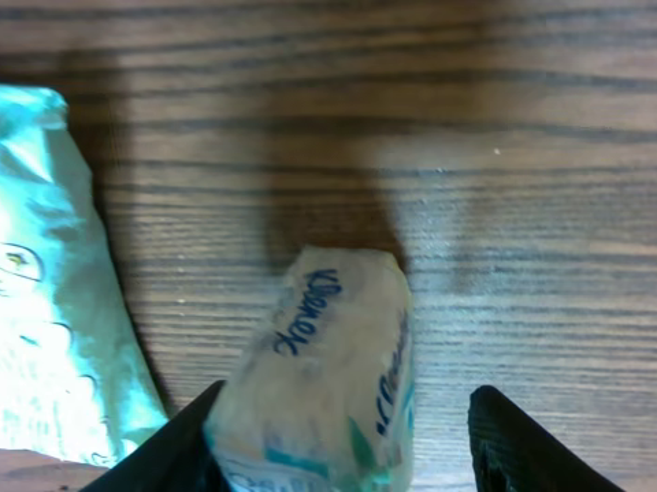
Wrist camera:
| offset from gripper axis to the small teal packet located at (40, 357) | left: 6.9 cm and up: 1.1 cm |
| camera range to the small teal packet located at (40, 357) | 9.2 cm |
